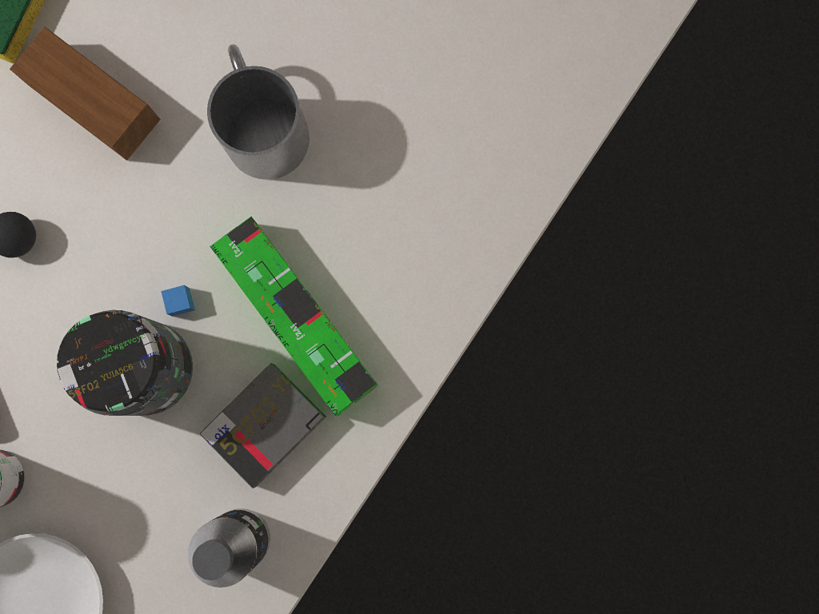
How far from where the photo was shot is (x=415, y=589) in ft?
5.677

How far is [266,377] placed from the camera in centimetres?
88.7

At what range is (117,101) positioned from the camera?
2.932 feet

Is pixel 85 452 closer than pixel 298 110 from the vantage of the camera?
No

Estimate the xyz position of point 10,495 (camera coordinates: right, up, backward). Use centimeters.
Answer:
(-35.8, -16.9, -87.7)

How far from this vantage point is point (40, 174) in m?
0.934

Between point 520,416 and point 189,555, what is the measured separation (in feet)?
3.395

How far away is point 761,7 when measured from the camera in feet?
6.061

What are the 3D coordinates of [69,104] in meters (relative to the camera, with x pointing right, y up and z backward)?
(-0.311, 0.185, -0.893)

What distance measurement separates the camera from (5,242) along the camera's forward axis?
2.907ft

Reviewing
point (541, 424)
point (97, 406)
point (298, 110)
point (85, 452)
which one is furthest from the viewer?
point (541, 424)

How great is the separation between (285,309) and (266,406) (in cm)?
8.9

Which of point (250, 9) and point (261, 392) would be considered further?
point (250, 9)

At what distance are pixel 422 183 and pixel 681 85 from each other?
1069 mm

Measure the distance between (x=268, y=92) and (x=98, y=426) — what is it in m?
0.350

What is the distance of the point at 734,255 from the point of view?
5.892 feet

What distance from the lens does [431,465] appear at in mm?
1754
